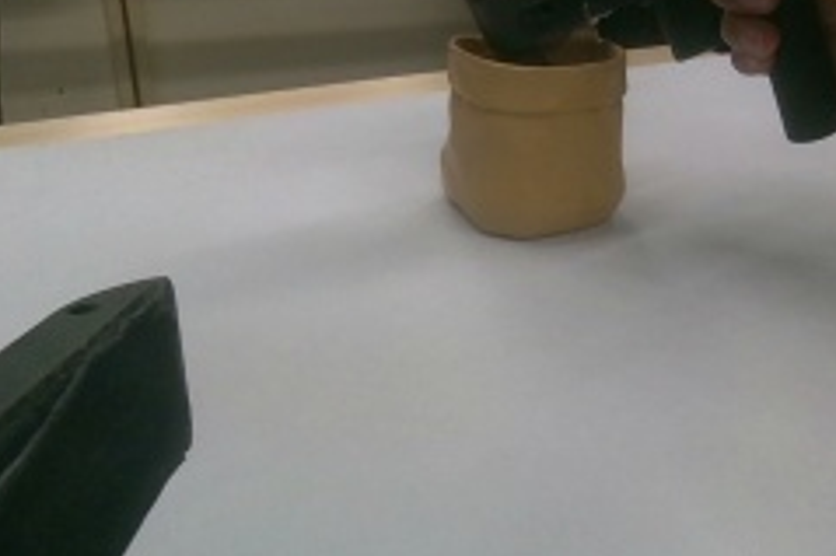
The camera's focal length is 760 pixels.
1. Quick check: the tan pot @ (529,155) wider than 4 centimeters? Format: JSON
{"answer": true}
